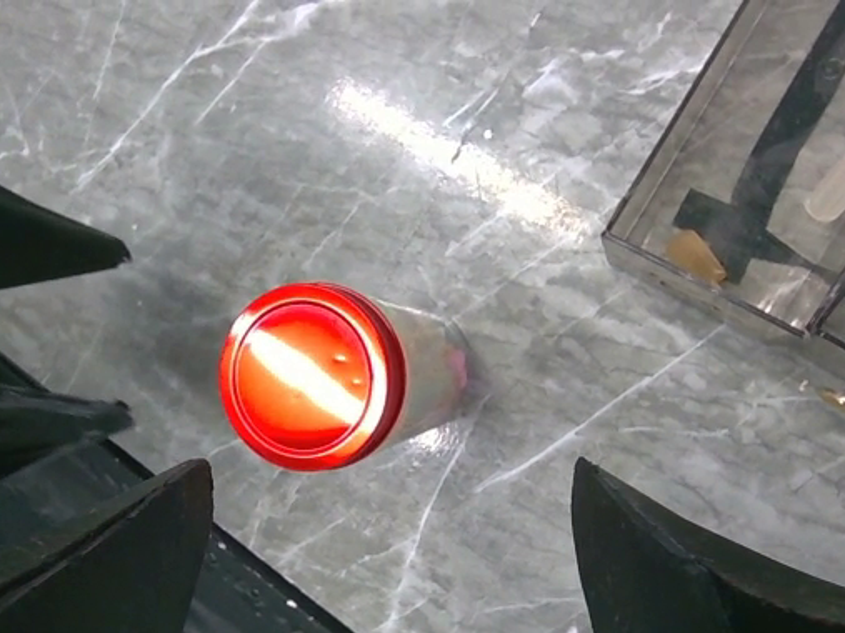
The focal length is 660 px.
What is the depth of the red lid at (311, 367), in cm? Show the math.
Actual size ~ 6.1 cm
Edges: (311, 284), (311, 470)
Size in pixels = 470 - 284 = 186 px
Depth = focal length * actual size / size in pixels = 660 * 6.1 / 186 = 21.6 cm
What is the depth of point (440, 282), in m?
0.327
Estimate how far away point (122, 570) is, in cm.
10.4
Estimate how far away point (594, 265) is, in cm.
30.5
